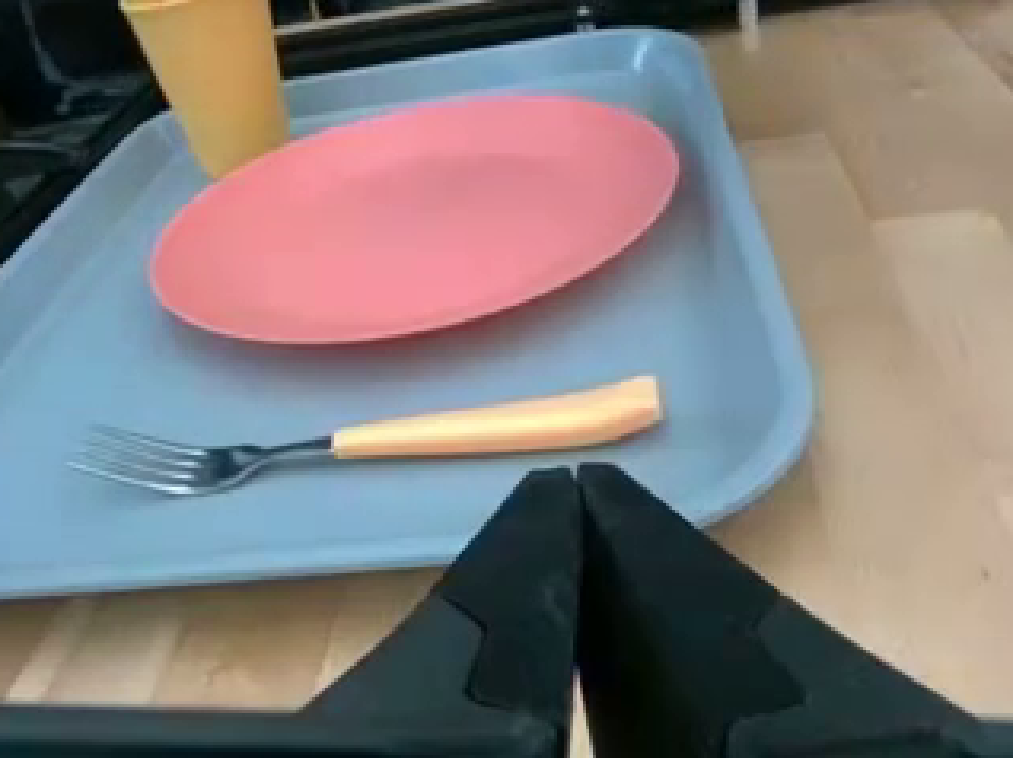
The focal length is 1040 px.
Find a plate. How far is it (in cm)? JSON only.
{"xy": [444, 208], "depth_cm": 49.9}
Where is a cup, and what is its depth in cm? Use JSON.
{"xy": [195, 14], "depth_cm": 53.7}
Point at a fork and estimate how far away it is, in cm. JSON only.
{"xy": [600, 415], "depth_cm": 32.7}
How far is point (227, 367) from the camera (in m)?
0.422
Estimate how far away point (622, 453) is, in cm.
32.7
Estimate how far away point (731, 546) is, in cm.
28.8
